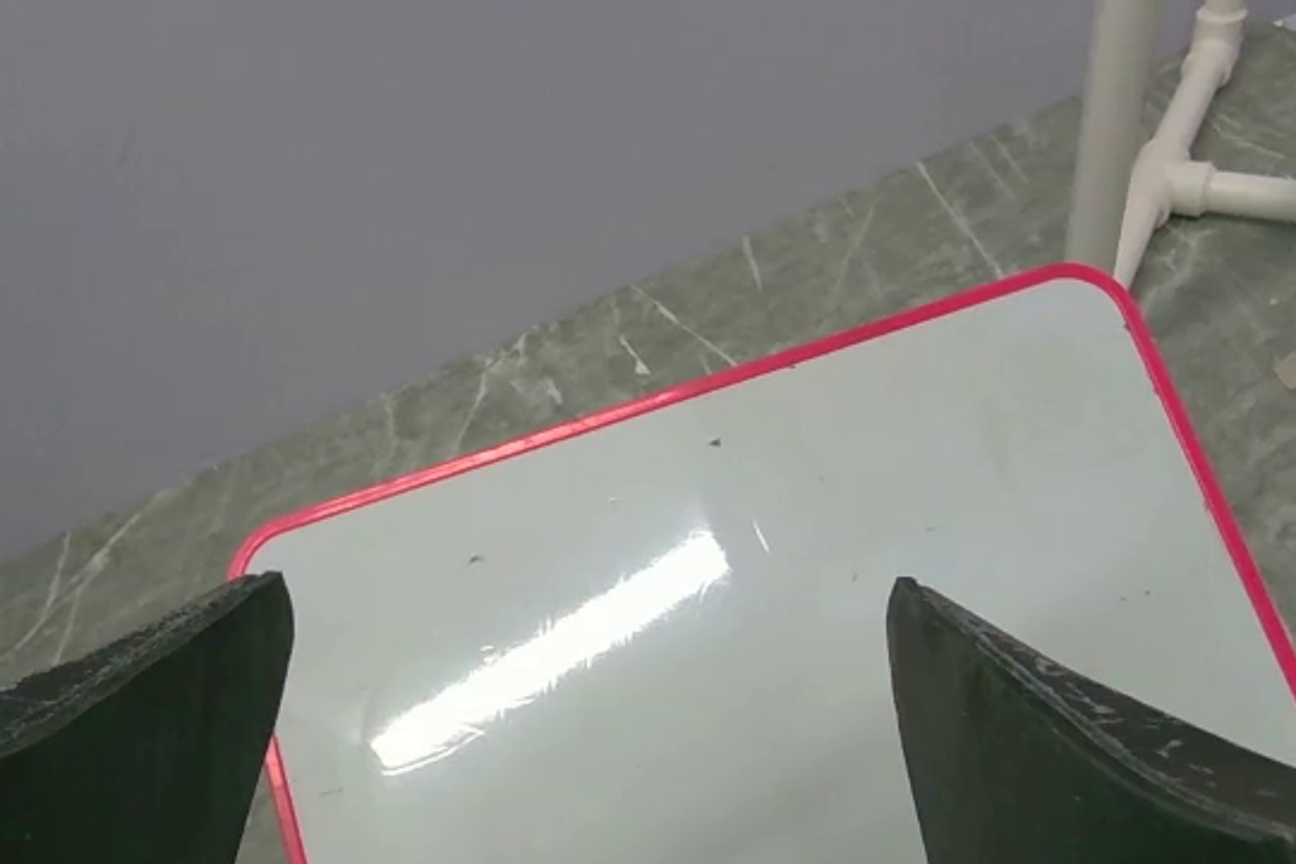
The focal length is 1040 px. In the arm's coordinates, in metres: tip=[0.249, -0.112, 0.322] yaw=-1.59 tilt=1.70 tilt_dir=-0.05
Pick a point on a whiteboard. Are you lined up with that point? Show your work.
Whiteboard: at (604, 853)
Spot straight below the gripper: below the image
Gap right in the image ≈ -0.041 m
Gap up in the image ≈ 0.064 m
Image right, in the arm's axes = (cos(yaw), sin(yaw)) = (cos(-1.59), sin(-1.59)) = (-0.019, -1.000)
Image up, in the arm's axes = (-sin(yaw), cos(yaw)) = (1.000, -0.019)
Move = gap right × image right + gap up × image up = -0.041 × (-0.019, -1.000) + 0.064 × (1.000, -0.019) = (0.065, 0.040) m
Goal = tip + move = (0.249, -0.112) + (0.065, 0.040) = (0.314, -0.072) m
Distance to move = √(0.065² + 0.040²) = 0.076 m
Lined up (within 0.02 m)? 0.076 ≥ 0.02, so no
